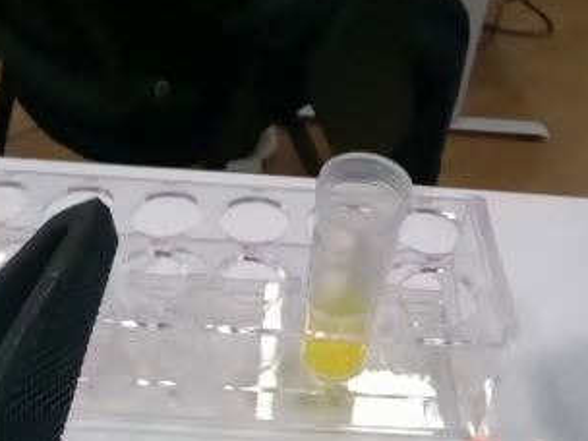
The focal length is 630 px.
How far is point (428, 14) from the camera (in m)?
0.998
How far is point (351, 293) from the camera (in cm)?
22.0
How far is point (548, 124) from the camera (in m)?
1.792
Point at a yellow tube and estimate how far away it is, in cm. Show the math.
Position in the image: (354, 273)
Endpoints: (311, 263), (388, 270)
Size in the image = √((388 − 311)² + (270 − 263)²) = 77 px
Actual size ≈ 2.6 cm
Distance from the camera = focal length × actual size / size in the image = 630 × 2.6 / 77 = 21.3 cm
